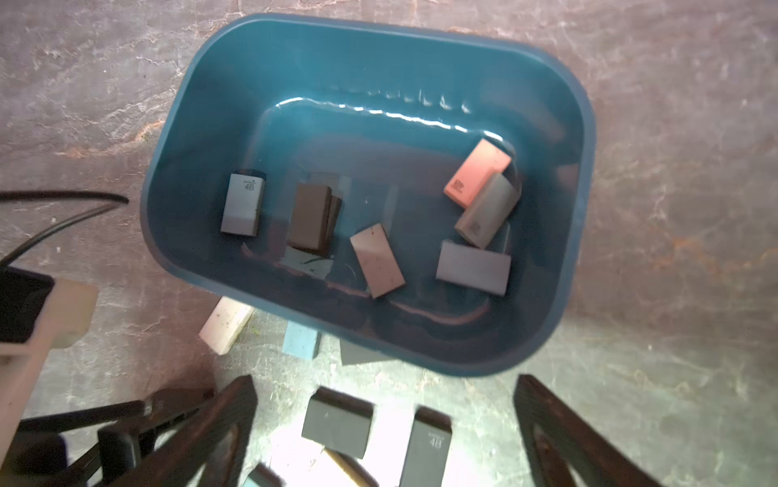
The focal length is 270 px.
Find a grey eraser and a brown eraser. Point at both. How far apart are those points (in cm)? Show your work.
Grey eraser: pixel (474, 268), depth: about 18.1 cm
Brown eraser: pixel (306, 239), depth: about 19.3 cm
Gap in the image plane: about 11.6 cm
Depth gap = 19.3 - 18.1 = 1.2 cm
Total distance = sqrt(gap in the image plane^2 + depth gap^2) = sqrt(11.6^2 + 1.2^2) = 11.7 cm
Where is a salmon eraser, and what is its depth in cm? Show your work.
Pixel: (487, 159)
Edge pixels: (455, 202), (498, 148)
Apparent size = sqrt((498 - 455)^2 + (202 - 148)^2) = 69 px
Real size: about 4.7 cm
Depth = focal length * real size / apparent size = 270 * 4.7 / 69 = 18.4 cm
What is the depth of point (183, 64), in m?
0.268
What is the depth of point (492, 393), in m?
0.180
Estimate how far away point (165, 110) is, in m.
0.263
